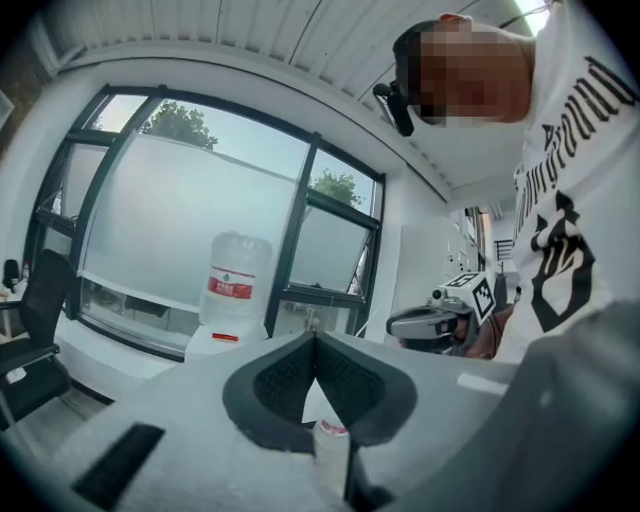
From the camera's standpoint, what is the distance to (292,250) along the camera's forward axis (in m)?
1.233

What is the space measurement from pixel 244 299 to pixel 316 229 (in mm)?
985

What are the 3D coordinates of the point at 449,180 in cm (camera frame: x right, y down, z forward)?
(191.6, -110.2, 186.7)

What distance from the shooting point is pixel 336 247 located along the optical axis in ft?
5.125

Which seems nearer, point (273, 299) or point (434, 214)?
point (273, 299)

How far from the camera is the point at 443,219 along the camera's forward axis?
108.7cm

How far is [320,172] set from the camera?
1507 mm

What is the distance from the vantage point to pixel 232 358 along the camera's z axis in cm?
6.0

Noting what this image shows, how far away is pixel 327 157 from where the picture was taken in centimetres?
155.6

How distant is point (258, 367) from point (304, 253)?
4.464ft

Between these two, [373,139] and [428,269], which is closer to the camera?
[428,269]

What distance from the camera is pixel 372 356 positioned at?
6.4 centimetres

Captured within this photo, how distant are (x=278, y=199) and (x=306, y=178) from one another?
315mm

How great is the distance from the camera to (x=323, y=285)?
1544 mm

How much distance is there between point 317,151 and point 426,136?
4.061 ft

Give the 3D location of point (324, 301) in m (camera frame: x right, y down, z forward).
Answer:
(0.042, 0.389, 1.330)

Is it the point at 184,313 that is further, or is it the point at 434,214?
the point at 434,214
